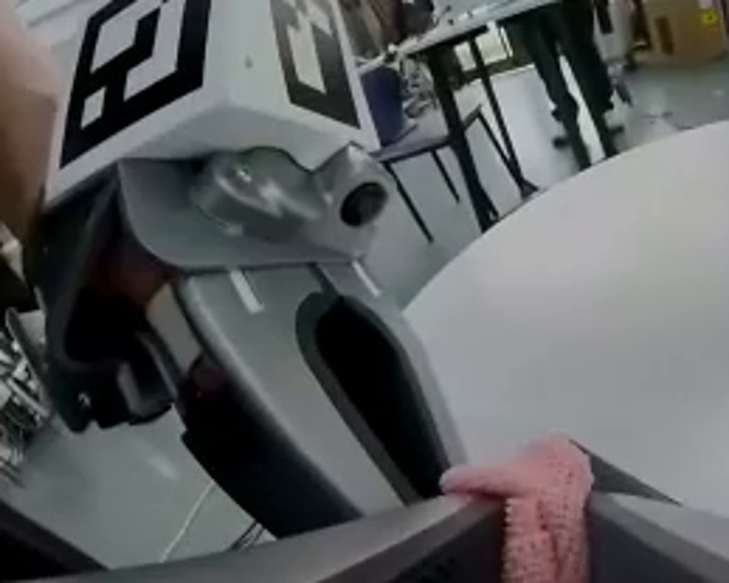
Prompt: From the camera, how far is the surface at (660, 71), in millimeters?
Response: 2123

Prompt: From the camera, how far is the surface at (277, 12), in millimeters?
Response: 115

Prompt: From the camera, how far is the surface at (691, 252), in millimeters?
Response: 160

Prompt: From the camera, how far is the surface at (477, 311), in millimeters?
Response: 222

Prompt: From the camera, how far is the surface at (296, 167), in millimeters?
Response: 134

Prompt: From the camera, how far is the surface at (707, 108), in millimeters?
Response: 1514

Prompt: If I'm looking through this camera, how far away is the surface at (412, 173), in millimeters?
Response: 2813

Prompt: How far is it from the surface at (412, 173) over to the surface at (660, 71), in millimeters?
Response: 1831

